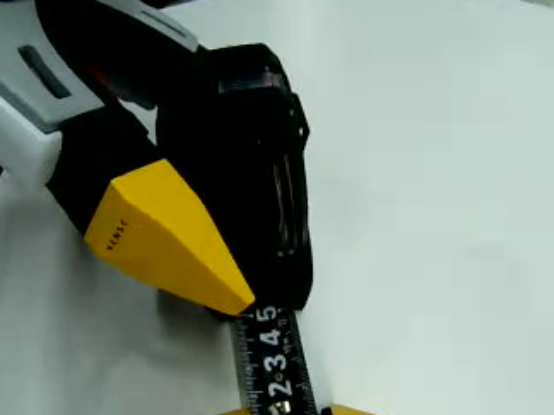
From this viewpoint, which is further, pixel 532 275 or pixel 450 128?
pixel 450 128

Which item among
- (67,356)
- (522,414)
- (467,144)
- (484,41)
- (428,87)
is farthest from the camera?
(484,41)

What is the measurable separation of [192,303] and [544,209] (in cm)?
19.7

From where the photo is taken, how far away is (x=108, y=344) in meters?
0.14

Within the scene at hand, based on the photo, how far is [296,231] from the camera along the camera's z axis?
0.367ft

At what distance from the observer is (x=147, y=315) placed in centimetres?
15.3

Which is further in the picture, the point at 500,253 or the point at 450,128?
the point at 450,128

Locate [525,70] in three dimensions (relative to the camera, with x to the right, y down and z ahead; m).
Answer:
(0.221, -0.128, 0.254)

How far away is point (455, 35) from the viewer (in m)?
0.29

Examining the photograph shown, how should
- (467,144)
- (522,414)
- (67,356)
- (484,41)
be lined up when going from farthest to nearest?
(484,41)
(467,144)
(67,356)
(522,414)

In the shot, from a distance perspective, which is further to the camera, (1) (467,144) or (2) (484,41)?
(2) (484,41)

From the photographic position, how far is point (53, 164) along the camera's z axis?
0.08 m

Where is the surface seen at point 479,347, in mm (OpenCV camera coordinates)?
(87, 59, 129)

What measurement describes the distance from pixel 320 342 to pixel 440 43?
27.5 centimetres

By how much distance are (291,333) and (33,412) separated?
5.22 inches

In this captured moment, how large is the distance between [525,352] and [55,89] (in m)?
0.20

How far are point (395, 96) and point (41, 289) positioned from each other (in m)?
0.25

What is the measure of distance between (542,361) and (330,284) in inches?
4.24

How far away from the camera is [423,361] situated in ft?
0.42

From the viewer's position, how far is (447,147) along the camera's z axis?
19.8 cm

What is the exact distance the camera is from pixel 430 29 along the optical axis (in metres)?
0.29

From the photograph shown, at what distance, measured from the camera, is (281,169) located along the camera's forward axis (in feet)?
0.33

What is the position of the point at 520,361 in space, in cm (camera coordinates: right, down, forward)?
(10.7, 6.6, 12.2)
